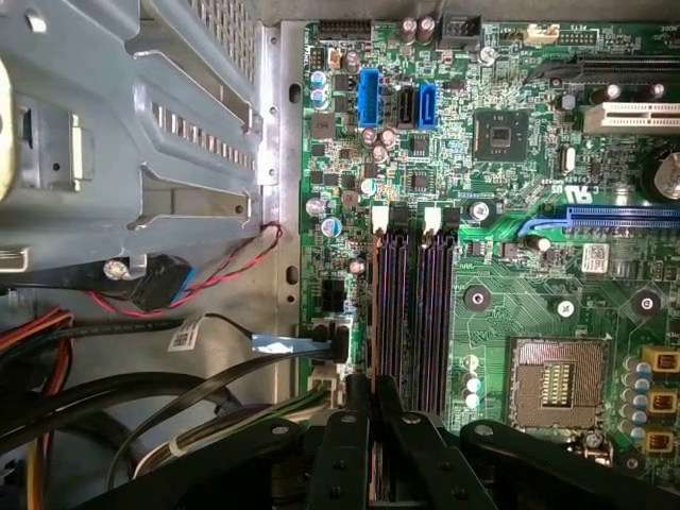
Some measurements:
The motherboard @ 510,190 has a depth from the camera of 7 inches.
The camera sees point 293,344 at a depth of 7 inches.
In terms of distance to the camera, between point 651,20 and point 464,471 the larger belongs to point 651,20.
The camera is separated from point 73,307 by 8 inches.
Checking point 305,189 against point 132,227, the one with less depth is point 132,227.
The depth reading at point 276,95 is 8 inches.
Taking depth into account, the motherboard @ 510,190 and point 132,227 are 6 inches apart.
